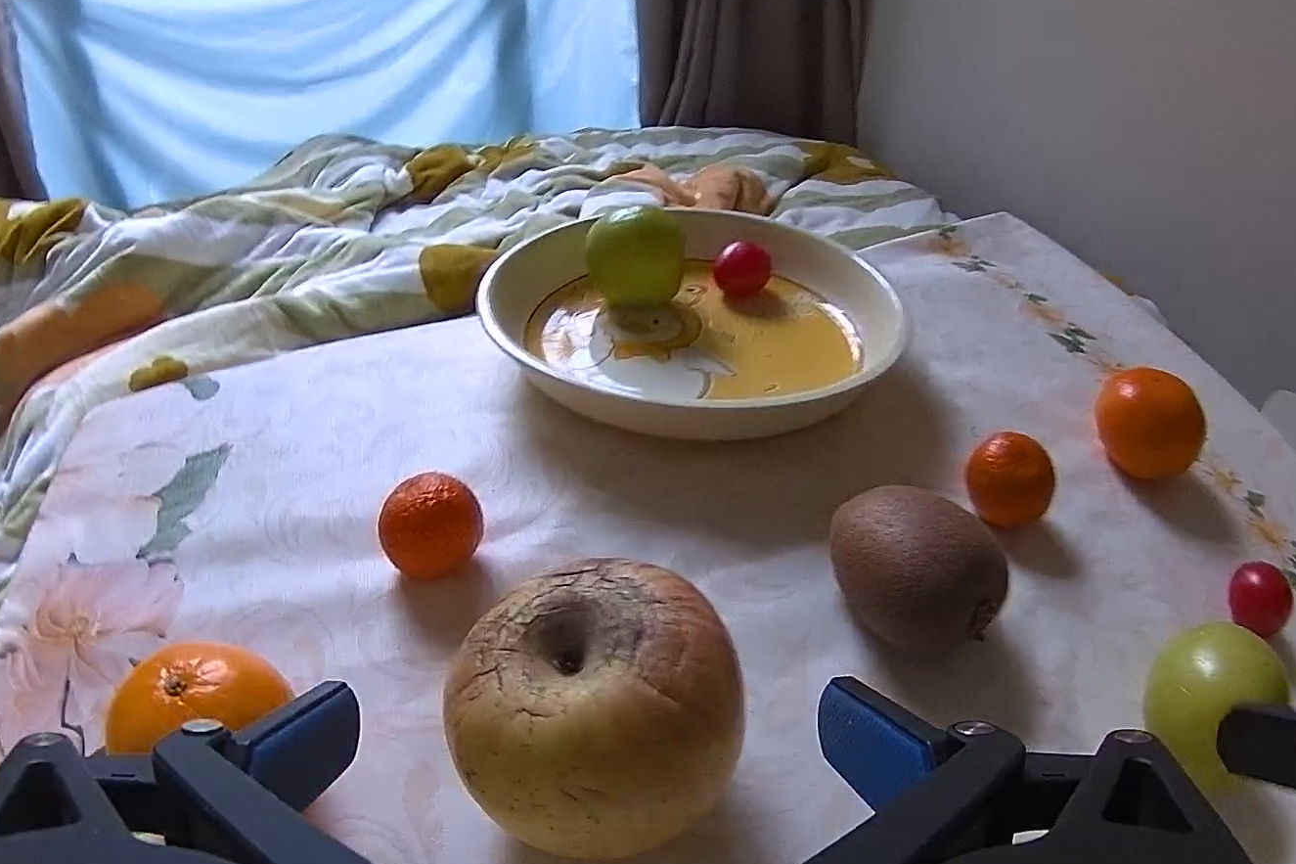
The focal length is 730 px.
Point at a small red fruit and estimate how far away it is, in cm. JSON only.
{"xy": [744, 268], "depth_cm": 35.3}
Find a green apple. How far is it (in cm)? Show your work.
Location: (636, 250)
Edges: (586, 256), (684, 256)
Apparent span = 684 - 586 = 98 px
Physical span ~ 4.7 cm
Distance from the camera = focal length * physical span / apparent span = 730 * 4.7 / 98 = 35.0 cm
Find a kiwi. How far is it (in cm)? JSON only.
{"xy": [918, 568], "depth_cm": 19.5}
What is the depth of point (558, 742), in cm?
12.1
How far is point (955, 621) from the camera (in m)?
0.192
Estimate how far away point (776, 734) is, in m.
0.197
